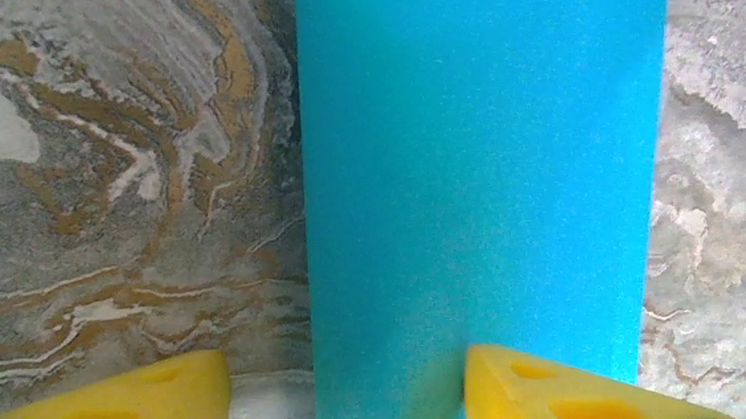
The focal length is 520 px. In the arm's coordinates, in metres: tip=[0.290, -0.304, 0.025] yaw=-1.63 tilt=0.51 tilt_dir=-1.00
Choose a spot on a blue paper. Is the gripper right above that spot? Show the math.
Blue paper: pixel (482, 0)
Spot straight below the gripper: (326, 357)
Error right in the image ≈ 0.031 m
Error up in the image ≈ 0.067 m
Image right, in the arm's axes = (cos(yaw), sin(yaw)) = (cos(-1.63), sin(-1.63)) = (-0.059, -0.998)
Image up, in the arm's axes = (-sin(yaw), cos(yaw)) = (0.998, -0.059)
Move = error right × image right + error up × image up = 0.031 × (-0.059, -0.998) + 0.067 × (0.998, -0.059) = (0.065, -0.035) m
New position = tip + move = (0.290, -0.304) + (0.065, -0.035) = (0.355, -0.339) m
Distance to move = √(0.065² + (-0.035)²) = 0.074 m
Lined up (within 0.02 m)? 0.074 ≥ 0.02, so no
